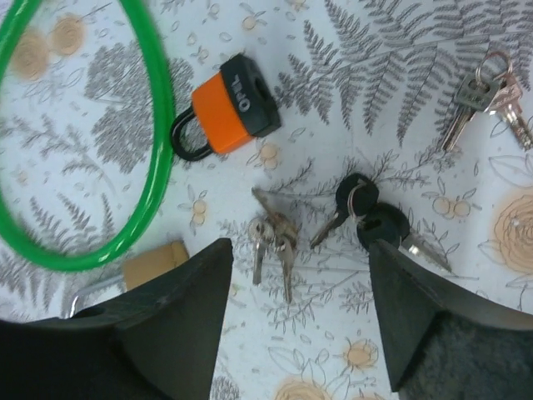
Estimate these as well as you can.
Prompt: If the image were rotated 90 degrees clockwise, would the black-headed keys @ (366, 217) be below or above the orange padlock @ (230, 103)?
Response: below

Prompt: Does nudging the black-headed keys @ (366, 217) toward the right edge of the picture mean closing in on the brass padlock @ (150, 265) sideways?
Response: no

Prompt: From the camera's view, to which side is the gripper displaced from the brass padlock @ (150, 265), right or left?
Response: right

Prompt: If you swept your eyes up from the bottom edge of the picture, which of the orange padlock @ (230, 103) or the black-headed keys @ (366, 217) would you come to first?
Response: the black-headed keys

